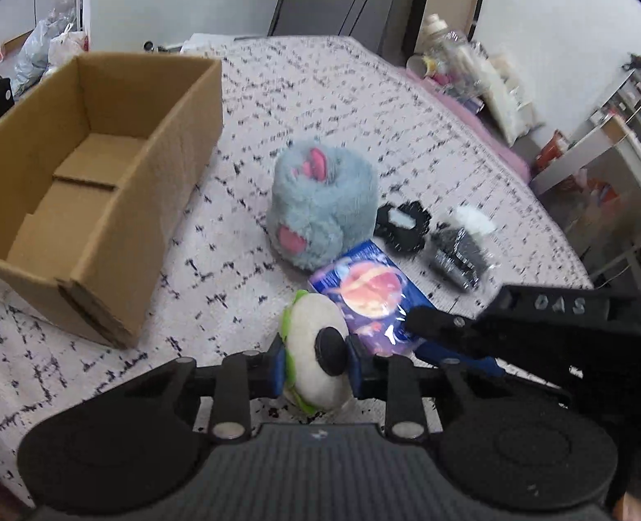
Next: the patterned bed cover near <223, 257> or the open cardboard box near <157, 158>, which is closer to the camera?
the open cardboard box

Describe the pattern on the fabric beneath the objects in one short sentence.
The fabric is white with small, scattered dark marks all over it.

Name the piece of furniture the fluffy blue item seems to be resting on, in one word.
Bed

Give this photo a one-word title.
Tidying

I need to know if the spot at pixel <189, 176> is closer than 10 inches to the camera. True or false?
true

